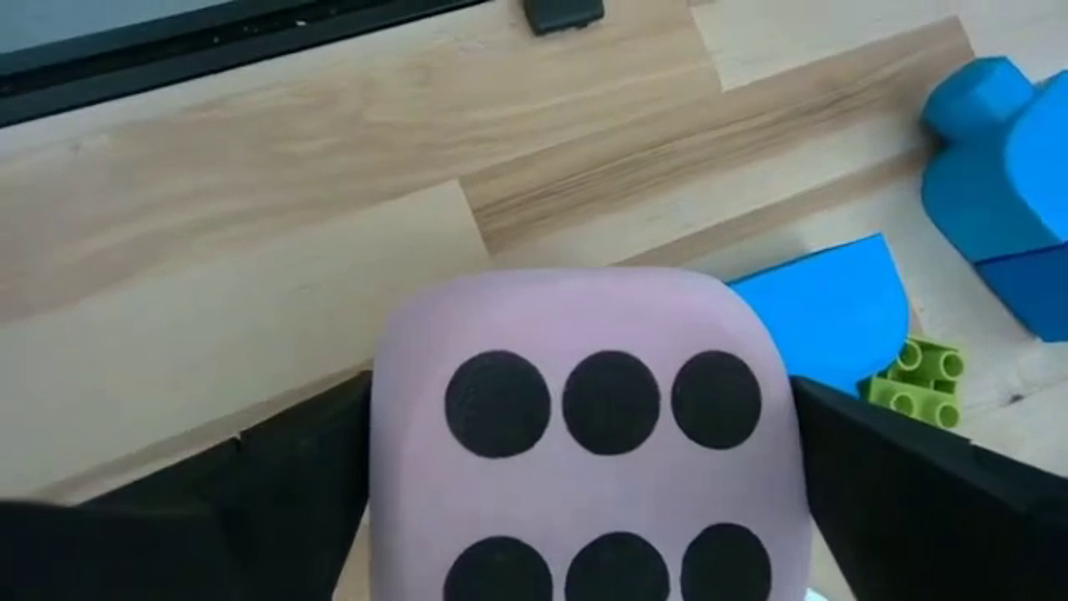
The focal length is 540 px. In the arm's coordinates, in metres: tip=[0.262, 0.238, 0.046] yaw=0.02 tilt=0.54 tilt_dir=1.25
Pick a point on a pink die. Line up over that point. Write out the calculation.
Pink die: at (588, 478)
Spot straight below the gripper: (586, 394)
Error right in the picture ≈ -0.006 m
Error up in the picture ≈ -0.013 m
Picture right, in the arm's axes = (cos(yaw), sin(yaw)) = (cos(0.02), sin(0.02)) = (1.000, 0.020)
Picture up, in the arm's axes = (-sin(yaw), cos(yaw)) = (-0.020, 1.000)
Move = error right * picture right + error up * picture up = -0.006 * (1.000, 0.020) + (-0.013) * (-0.020, 1.000) = (-0.006, -0.013) m
New position = tip + move = (0.262, 0.238) + (-0.006, -0.013) = (0.256, 0.225) m
Length of the move = sqrt((-0.006)^2 + (-0.013)^2) = 0.014 m
Lined up before moving (within 0.02 m)? 0.014 < 0.02, so yes
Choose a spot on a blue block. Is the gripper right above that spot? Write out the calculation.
Blue block: at (995, 177)
Spot straight below the gripper: (586, 394)
Error right in the picture ≈ 0.148 m
Error up in the picture ≈ 0.068 m
Picture right, in the arm's axes = (cos(yaw), sin(yaw)) = (cos(0.02), sin(0.02)) = (1.000, 0.020)
Picture up, in the arm's axes = (-sin(yaw), cos(yaw)) = (-0.020, 1.000)
Move = error right * picture right + error up * picture up = 0.148 * (1.000, 0.020) + 0.068 * (-0.020, 1.000) = (0.147, 0.071) m
New position = tip + move = (0.262, 0.238) + (0.147, 0.071) = (0.409, 0.309) m
Length of the move = sqrt(0.147^2 + 0.071^2) = 0.163 m
Lined up (within 0.02 m)? 0.163 >= 0.02, so no
